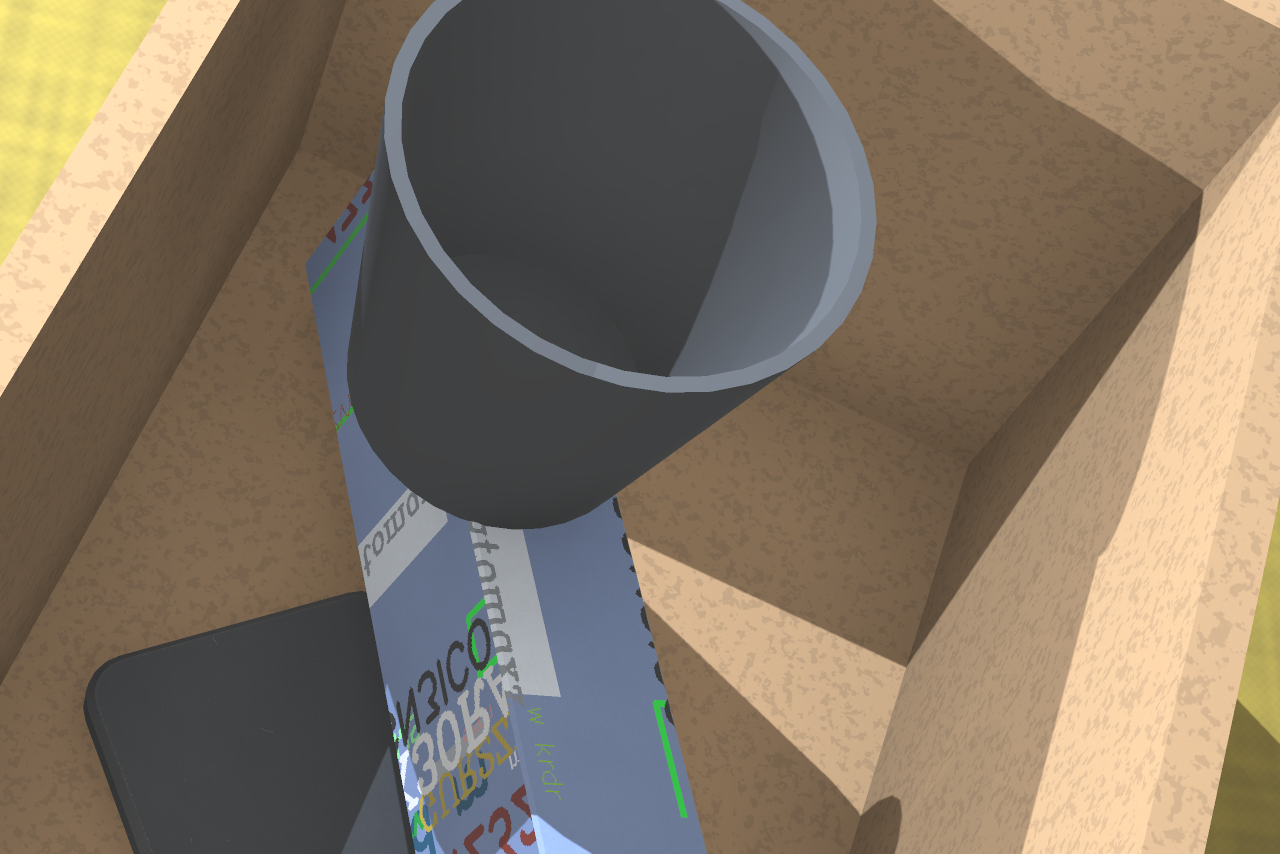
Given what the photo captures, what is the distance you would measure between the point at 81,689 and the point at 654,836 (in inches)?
5.02

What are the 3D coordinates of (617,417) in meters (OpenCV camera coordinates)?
(-0.004, -0.002, 0.428)

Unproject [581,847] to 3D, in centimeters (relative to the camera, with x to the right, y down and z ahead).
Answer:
(-1.1, 7.8, 45.9)

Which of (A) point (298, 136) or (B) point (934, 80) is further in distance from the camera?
(A) point (298, 136)

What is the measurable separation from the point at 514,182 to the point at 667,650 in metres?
0.120

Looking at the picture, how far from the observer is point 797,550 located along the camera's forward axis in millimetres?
582

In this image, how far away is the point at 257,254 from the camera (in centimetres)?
57.7

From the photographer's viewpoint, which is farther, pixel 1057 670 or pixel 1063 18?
pixel 1063 18

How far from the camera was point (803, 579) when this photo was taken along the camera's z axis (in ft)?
1.898

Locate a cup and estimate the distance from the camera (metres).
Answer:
(595, 242), 0.510 metres

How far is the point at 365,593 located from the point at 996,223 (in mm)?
159

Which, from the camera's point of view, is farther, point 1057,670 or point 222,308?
point 222,308

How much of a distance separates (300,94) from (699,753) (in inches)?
6.70

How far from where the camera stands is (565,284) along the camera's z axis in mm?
519

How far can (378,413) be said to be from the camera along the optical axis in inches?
18.76

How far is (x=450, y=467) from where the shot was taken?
46.9 cm

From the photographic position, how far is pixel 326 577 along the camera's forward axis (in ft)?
1.776

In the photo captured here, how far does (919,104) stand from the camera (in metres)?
0.518
